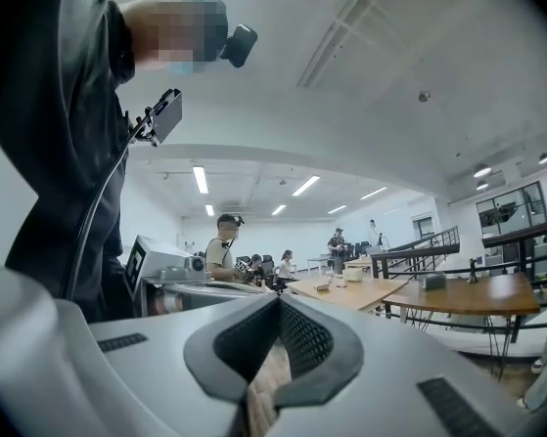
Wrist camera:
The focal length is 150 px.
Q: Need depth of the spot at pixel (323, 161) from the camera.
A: Depth: 166.6 centimeters.
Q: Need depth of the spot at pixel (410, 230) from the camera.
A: Depth: 413.9 centimeters.
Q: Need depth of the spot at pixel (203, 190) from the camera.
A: Depth: 351.1 centimeters.
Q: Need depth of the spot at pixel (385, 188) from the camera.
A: Depth: 462.7 centimeters.
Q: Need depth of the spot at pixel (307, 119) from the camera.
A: Depth: 167.6 centimeters.
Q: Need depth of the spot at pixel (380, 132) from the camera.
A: Depth: 219.2 centimeters.
